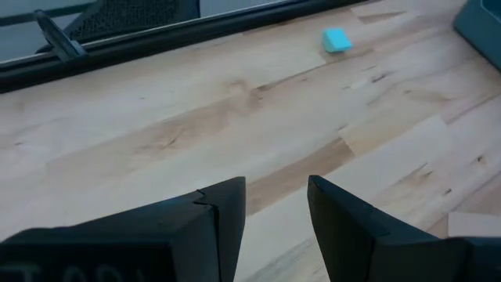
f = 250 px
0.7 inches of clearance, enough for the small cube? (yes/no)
No
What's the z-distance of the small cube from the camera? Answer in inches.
13.7
